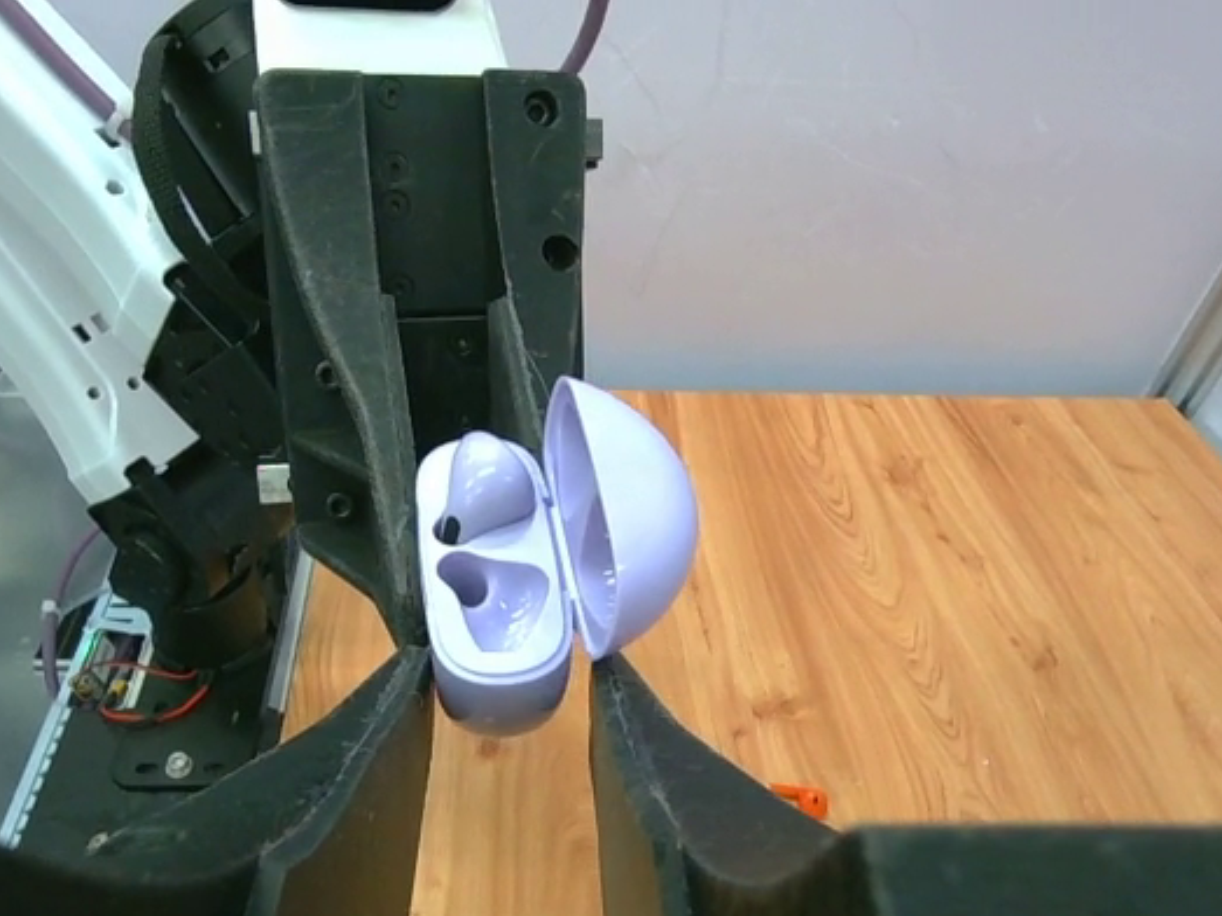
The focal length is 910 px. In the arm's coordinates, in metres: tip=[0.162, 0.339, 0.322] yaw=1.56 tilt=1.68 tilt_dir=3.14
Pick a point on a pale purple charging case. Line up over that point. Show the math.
Pale purple charging case: at (594, 568)
Going straight down, the gripper lands at: (509, 672)
Error right in the picture ≈ 0.011 m
Error up in the picture ≈ -0.004 m
Picture right, in the arm's axes = (cos(yaw), sin(yaw)) = (cos(1.56), sin(1.56)) = (0.011, 1.000)
Picture up, in the arm's axes = (-sin(yaw), cos(yaw)) = (-1.000, 0.011)
Move = error right × picture right + error up × picture up = 0.011 × (0.011, 1.000) + (-0.004) × (-1.000, 0.011) = (0.004, 0.011) m
New position = tip + move = (0.162, 0.339) + (0.004, 0.011) = (0.166, 0.350) m
Distance to move = √(0.004² + 0.011²) = 0.012 m
Lined up before moving (within 0.02 m)? 0.012 < 0.02, so yes
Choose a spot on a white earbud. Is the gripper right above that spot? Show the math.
White earbud: at (491, 494)
Going straight down, the gripper lands at: (509, 672)
Error right in the picture ≈ -0.004 m
Error up in the picture ≈ 0.009 m
Picture right, in the arm's axes = (cos(yaw), sin(yaw)) = (cos(1.56), sin(1.56)) = (0.011, 1.000)
Picture up, in the arm's axes = (-sin(yaw), cos(yaw)) = (-1.000, 0.011)
Move = error right × picture right + error up × picture up = -0.004 × (0.011, 1.000) + 0.009 × (-1.000, 0.011) = (-0.009, -0.004) m
New position = tip + move = (0.162, 0.339) + (-0.009, -0.004) = (0.153, 0.335) m
Distance to move = √((-0.009)² + (-0.004)²) = 0.010 m
Lined up (within 0.02 m)? 0.010 < 0.02, so yes
